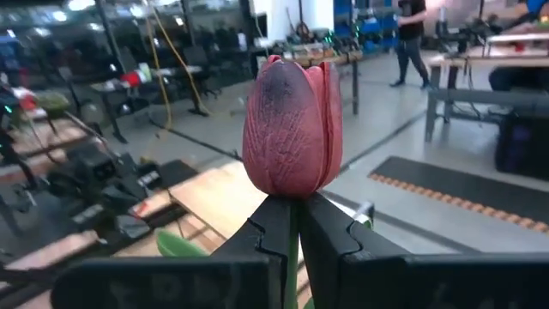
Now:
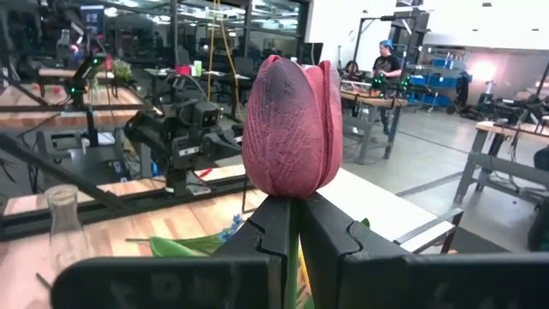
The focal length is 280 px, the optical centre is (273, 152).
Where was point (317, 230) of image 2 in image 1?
on the gripper
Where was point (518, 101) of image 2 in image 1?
[463, 29]
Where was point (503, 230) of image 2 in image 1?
[472, 157]
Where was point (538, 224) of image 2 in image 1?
[501, 143]
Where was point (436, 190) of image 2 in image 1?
[406, 134]
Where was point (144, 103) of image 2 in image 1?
[87, 133]
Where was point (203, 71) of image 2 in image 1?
[153, 72]
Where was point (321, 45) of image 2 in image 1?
[265, 15]
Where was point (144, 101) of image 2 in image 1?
[87, 130]
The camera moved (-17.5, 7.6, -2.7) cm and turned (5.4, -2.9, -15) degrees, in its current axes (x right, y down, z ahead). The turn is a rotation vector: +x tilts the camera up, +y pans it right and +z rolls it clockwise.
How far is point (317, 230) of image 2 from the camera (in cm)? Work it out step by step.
In image 1: it moves with the camera, so can't triangulate
Estimated depth ≈ 7.6 cm
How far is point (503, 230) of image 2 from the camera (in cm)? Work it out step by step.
In image 1: (472, 157)
Lens distortion: small
Without the rotation = (472, 157) rotated by (-5.4, 2.9, 15) degrees = (485, 240)
Parallax in x = 485 - 503 = -18 px
Pixels from centre = 485 - 273 = 212 px
Depth = (focal length · move right - pixels from centre · move ahead) / parallax = (280 · (-17.5) - 212 · (-2.7)) / (-18) = (-4900 - (-572.4)) / (-18) = -4327.6 / (-18) = 240.4 cm
